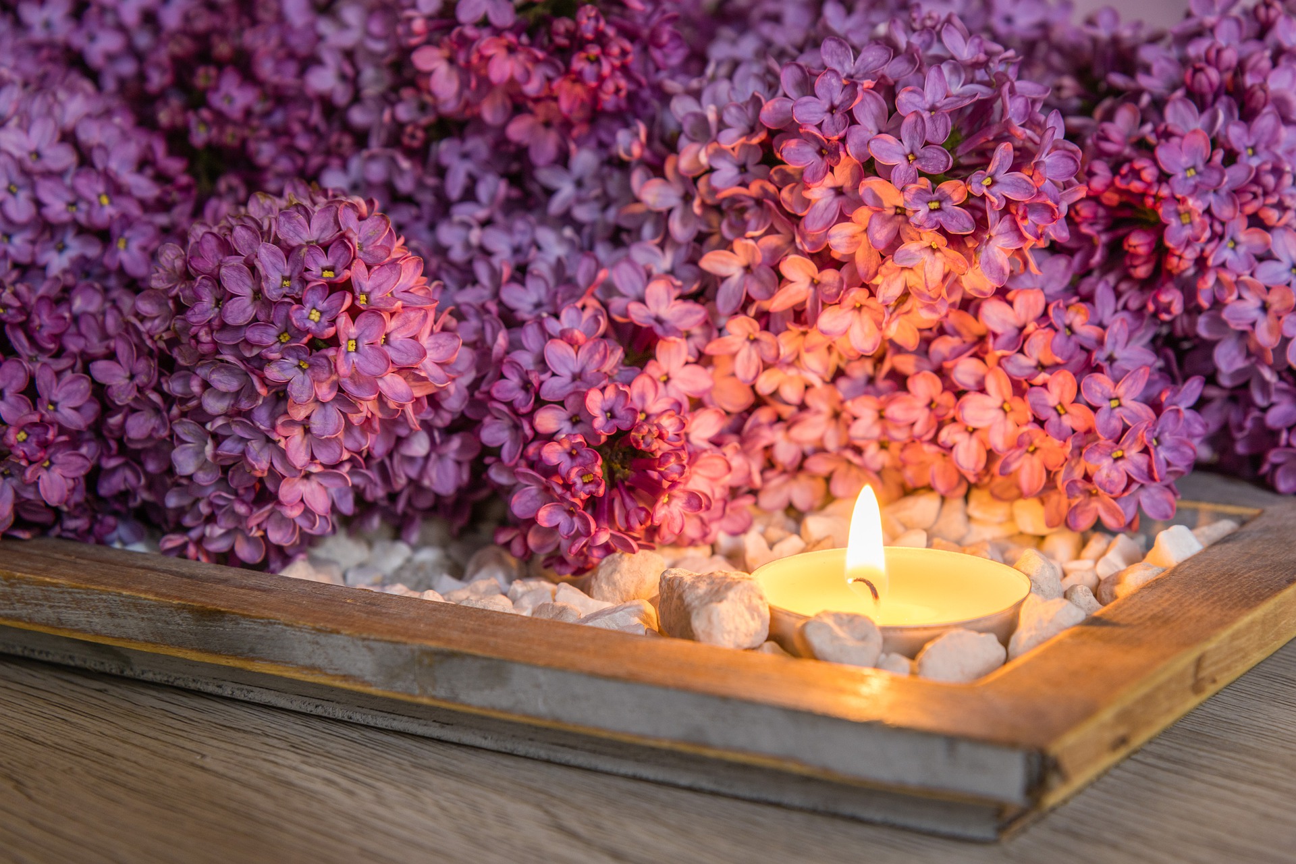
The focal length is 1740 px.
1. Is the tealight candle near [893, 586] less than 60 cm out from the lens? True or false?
True.
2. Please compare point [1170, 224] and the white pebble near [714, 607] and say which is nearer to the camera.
The white pebble near [714, 607].
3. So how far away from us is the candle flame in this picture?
Roughly 25 cm.
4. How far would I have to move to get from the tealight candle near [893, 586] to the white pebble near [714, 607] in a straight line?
Roughly 4 cm.
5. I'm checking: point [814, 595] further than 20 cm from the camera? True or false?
True.
